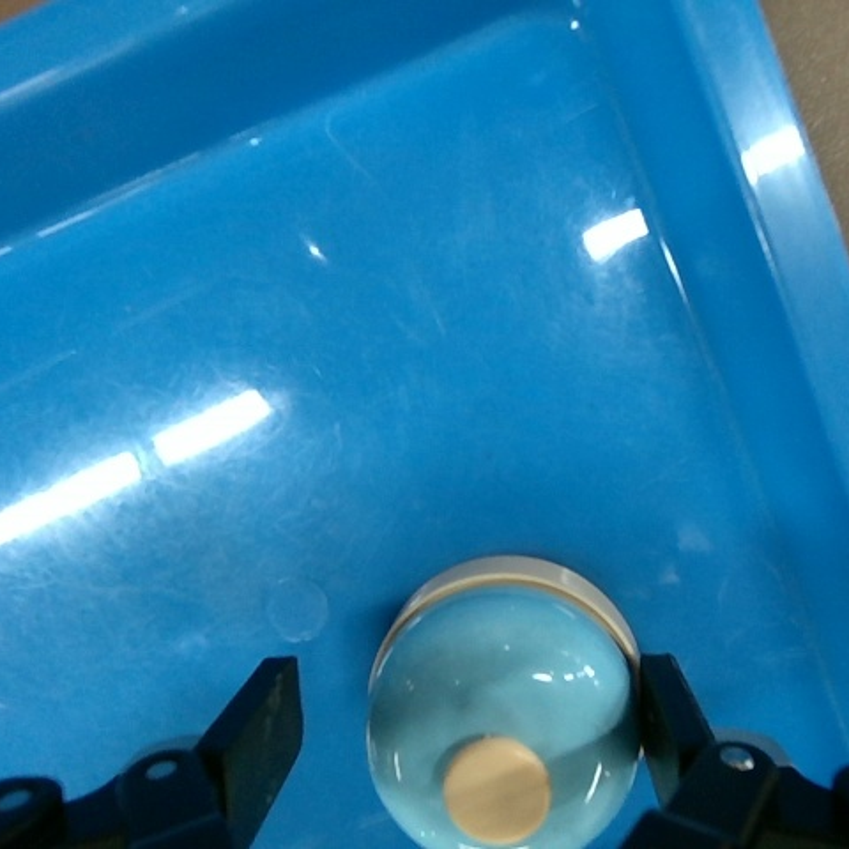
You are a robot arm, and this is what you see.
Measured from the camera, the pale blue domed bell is 5.2 in away.
